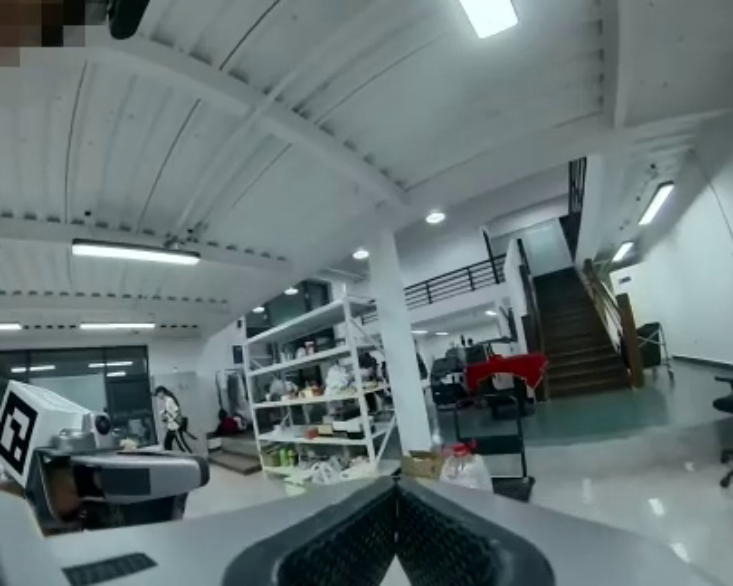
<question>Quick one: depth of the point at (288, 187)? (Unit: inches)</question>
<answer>96.9 inches</answer>
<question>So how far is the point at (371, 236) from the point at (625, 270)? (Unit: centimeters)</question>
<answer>523.1 centimeters</answer>
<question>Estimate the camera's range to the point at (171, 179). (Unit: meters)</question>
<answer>1.992 meters</answer>
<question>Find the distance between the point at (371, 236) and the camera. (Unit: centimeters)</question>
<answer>297.5 centimeters</answer>
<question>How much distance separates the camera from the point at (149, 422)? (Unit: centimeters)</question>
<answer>457.8 centimeters</answer>
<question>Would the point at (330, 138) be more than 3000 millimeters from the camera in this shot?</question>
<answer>no</answer>
